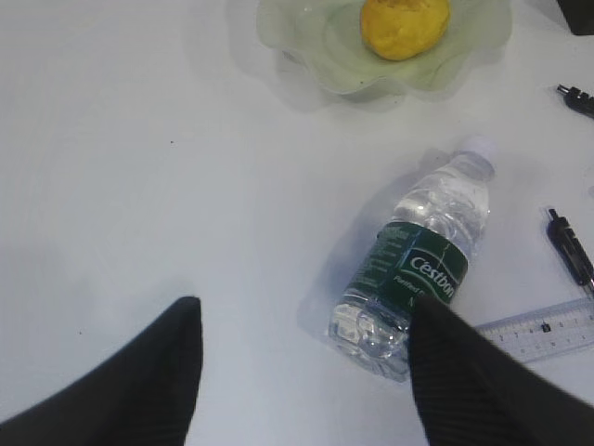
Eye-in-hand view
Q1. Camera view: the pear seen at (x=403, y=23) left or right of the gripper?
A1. Right.

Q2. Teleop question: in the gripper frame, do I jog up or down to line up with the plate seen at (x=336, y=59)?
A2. Up.

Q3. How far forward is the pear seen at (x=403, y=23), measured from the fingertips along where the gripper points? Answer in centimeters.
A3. 29.8 centimeters.

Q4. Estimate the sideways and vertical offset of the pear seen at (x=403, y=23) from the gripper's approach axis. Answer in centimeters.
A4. 8.1 centimeters right; 7.8 centimeters up.

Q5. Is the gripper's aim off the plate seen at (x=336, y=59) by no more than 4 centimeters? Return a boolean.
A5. False

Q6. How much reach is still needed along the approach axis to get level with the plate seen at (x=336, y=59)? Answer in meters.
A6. 0.339 meters.

